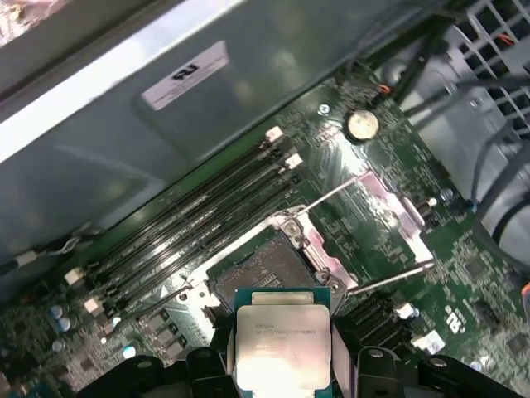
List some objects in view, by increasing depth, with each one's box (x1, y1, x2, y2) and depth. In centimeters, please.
1. black memory slot: [378, 331, 407, 350], 21.0 cm
2. black cable: [105, 284, 191, 341], 21.1 cm
3. black cable: [403, 75, 530, 118], 21.2 cm
4. black memory slot: [96, 162, 272, 283], 21.2 cm
5. black memory slot: [118, 181, 292, 309], 21.3 cm
6. green motherboard: [0, 70, 530, 396], 22.0 cm
7. black cable: [492, 194, 530, 245], 23.1 cm
8. black cable: [470, 124, 513, 204], 23.7 cm

